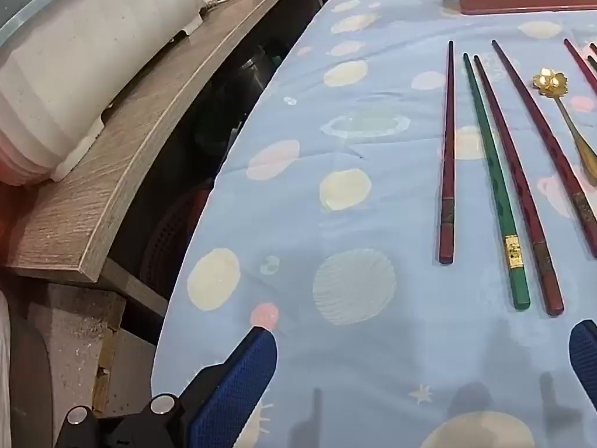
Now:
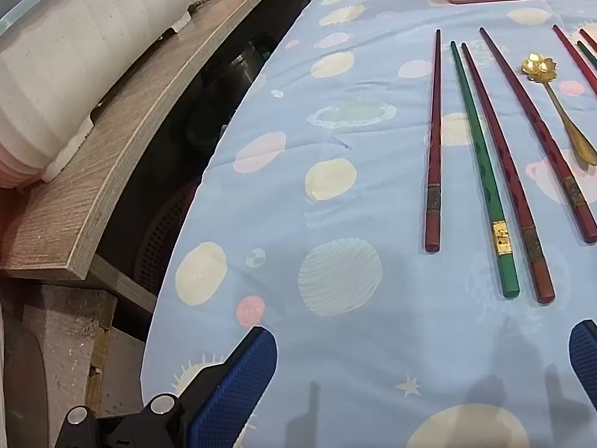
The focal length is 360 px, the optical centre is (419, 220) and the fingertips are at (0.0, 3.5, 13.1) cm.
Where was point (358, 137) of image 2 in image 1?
[372, 147]
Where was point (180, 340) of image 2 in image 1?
[191, 344]
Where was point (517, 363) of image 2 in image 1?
[527, 373]
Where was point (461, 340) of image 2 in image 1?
[473, 350]
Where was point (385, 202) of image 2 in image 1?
[399, 213]
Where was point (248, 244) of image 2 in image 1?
[261, 251]
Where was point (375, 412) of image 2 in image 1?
[387, 418]
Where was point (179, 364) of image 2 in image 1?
[190, 369]
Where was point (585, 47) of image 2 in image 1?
[595, 61]
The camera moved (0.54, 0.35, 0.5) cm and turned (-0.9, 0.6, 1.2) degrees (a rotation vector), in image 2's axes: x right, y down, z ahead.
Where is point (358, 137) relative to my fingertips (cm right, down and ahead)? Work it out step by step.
Match in image 1: (372, 147)
Lens distortion: small
Without the rotation = (372, 147) rotated by (0.9, -0.6, -1.2) degrees = (366, 142)
Parallax in x = 366 - 358 = 8 px, too small to triangulate
Depth by eye ≈ 24.6 cm
Right of the camera ≈ -4.3 cm
Down from the camera ≈ -5.8 cm
From the fingertips = (right, down, depth) - fingertips = (-4.3, -5.8, 24.6) - (0.0, 3.5, 13.1) = (-4.3, -9.3, 11.5) cm
Is that point where the fingertips would close? no
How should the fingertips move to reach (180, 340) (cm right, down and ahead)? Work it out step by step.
Match in image 1: (191, 344)
Lens distortion: too large to triangulate
Depth by eye ≈ 17.9 cm
Right of the camera ≈ -15.0 cm
Down from the camera ≈ 7.5 cm
From the fingertips = (right, down, depth) - fingertips = (-15.0, 7.5, 17.9) - (0.0, 3.5, 13.1) = (-15.0, 4.0, 4.8) cm
Is that point where the fingertips would close? no
